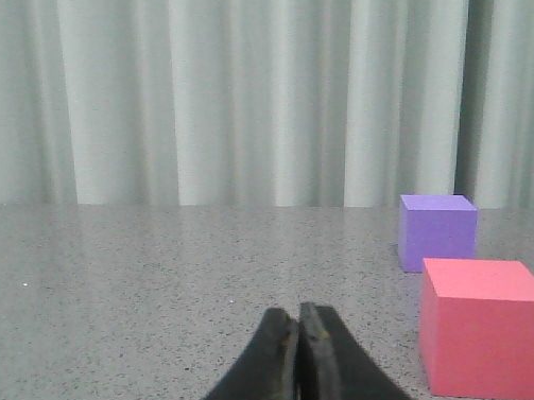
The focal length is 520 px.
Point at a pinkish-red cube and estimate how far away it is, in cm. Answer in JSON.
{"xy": [485, 323], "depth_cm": 28.1}
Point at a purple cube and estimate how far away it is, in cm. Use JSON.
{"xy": [436, 227], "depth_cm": 46.8}
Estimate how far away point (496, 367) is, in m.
0.287
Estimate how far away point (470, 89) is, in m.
0.698
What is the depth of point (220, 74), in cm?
71.2
